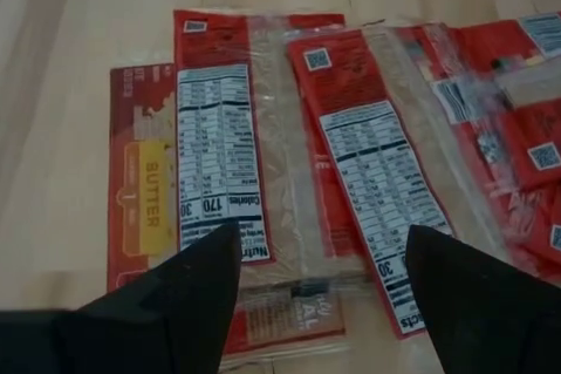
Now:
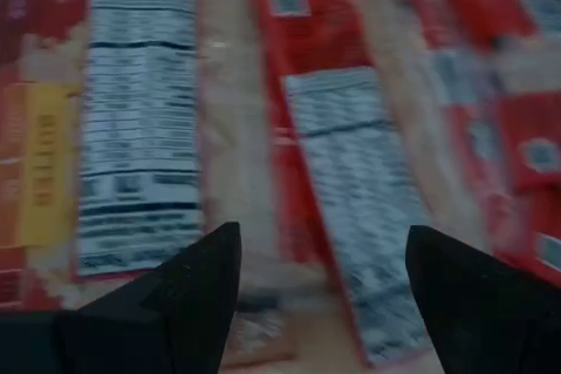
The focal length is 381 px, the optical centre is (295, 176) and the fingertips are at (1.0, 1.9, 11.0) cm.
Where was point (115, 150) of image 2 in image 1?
[201, 182]
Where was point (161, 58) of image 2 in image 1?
[227, 113]
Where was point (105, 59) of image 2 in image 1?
[190, 118]
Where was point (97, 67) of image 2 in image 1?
[185, 125]
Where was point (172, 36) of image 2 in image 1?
[234, 96]
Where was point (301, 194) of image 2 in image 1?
[340, 204]
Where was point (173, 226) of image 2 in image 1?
[245, 233]
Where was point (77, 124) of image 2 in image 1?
[173, 167]
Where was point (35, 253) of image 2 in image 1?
[152, 259]
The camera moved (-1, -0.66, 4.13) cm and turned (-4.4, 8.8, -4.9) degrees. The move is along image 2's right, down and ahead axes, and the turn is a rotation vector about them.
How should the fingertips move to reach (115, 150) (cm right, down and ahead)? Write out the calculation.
In image 1: (201, 182)
Lens distortion: small
Without the rotation = (201, 182) rotated by (4.4, -8.8, 4.9) degrees = (137, 141)
Shift in x = 137 - 115 = 22 px
Pixels from centre = 137 - 295 = -158 px
Depth = (focal length · move right - pixels from centre · move ahead) / shift = (381 · (-1) - (-158) · 4.13) / 22 = (-381 - (-652.54)) / 22 = 271.54 / 22 = 12.3 cm
Right of the camera = (x - centre x) · depth / focal length = (115 - 295) · 12.3 / 381 = -5.8 cm
Down from the camera = (y - centre y) · depth / focal length = (150 - 176) · 12.3 / 381 = -0.8 cm
Offset = (right, down, depth) - fingertips = (-5.8, -0.8, 12.3) - (1.0, 1.9, 11.0) = (-6.8, -2.7, 1.3) cm
Would closing now pinch that exact spot? no
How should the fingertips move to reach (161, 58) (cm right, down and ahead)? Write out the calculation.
In image 1: (227, 113)
Lens distortion: small
Without the rotation = (227, 113) rotated by (4.4, -8.8, 4.9) degrees = (170, 71)
Shift in y = 71 - 58 = 13 px
Pixels from centre = 71 - 176 = -105 px
Depth = (focal length · move down - pixels from centre · move ahead) / shift = (381 · (-0.66) - (-105) · 4.13) / 13 = (-251.46 - (-433.65)) / 13 = 182.19 / 13 = 14.0 cm
Right of the camera = (x - centre x) · depth / focal length = (161 - 295) · 14.0 / 381 = -4.9 cm
Down from the camera = (y - centre y) · depth / focal length = (58 - 176) · 14.0 / 381 = -4.3 cm
Offset = (right, down, depth) - fingertips = (-4.9, -4.3, 14.0) - (1.0, 1.9, 11.0) = (-5.9, -6.2, 3.0) cm
Would closing now pinch that exact spot? no
